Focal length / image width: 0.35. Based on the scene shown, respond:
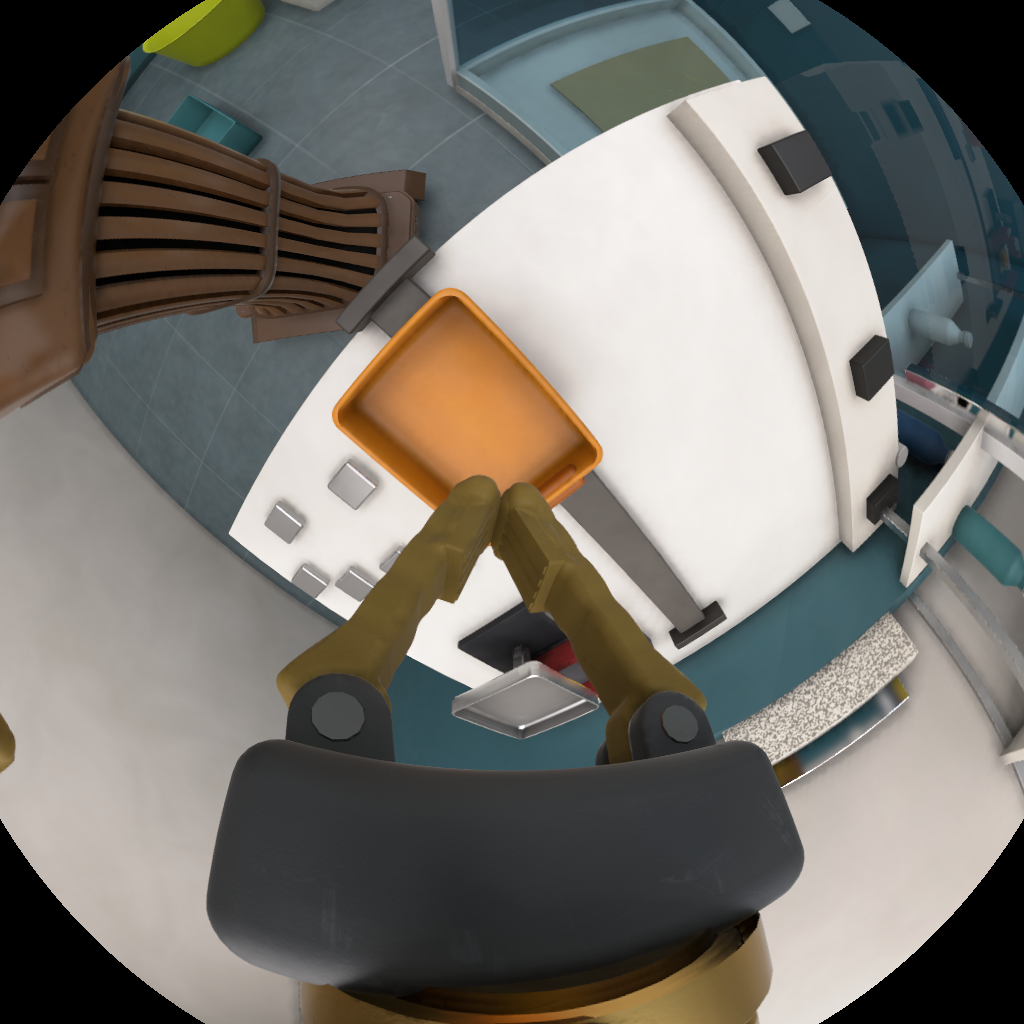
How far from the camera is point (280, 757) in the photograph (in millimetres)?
30

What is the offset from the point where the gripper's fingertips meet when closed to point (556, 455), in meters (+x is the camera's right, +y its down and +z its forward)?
(0.036, -0.036, 0.097)

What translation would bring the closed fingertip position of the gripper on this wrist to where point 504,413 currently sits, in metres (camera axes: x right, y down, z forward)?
(0.002, -0.060, 0.080)

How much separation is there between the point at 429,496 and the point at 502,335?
10.3 centimetres

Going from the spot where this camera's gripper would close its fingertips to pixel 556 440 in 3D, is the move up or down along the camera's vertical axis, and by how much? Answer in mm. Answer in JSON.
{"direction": "up", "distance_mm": 45}

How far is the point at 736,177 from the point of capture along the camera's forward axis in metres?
0.147

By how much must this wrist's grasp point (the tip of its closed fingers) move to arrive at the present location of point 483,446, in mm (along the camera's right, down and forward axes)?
(-12, -41, 91)

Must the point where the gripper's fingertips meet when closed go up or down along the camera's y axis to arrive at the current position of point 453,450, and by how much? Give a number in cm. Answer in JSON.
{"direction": "up", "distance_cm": 3.9}

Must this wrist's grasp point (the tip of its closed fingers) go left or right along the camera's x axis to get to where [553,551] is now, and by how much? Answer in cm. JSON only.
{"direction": "right", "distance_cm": 1.8}

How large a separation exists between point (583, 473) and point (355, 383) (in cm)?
13.7

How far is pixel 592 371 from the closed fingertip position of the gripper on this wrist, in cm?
17.9

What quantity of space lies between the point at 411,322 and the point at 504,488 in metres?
0.126

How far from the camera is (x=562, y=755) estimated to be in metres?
0.520

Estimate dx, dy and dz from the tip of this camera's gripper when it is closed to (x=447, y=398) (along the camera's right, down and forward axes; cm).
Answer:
(-3.2, -6.8, 7.2)

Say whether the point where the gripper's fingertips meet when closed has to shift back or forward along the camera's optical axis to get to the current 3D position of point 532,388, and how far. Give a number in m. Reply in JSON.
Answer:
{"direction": "forward", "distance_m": 0.072}

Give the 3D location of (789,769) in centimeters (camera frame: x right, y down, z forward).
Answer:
(36.5, 33.9, 28.4)

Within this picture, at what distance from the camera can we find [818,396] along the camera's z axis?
268 millimetres

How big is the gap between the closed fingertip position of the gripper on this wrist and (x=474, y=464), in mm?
104

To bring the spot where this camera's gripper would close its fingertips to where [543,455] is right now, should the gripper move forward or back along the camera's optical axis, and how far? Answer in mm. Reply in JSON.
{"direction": "forward", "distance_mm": 97}

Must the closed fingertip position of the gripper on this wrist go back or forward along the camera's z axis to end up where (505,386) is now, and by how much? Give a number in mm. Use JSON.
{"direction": "forward", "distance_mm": 71}
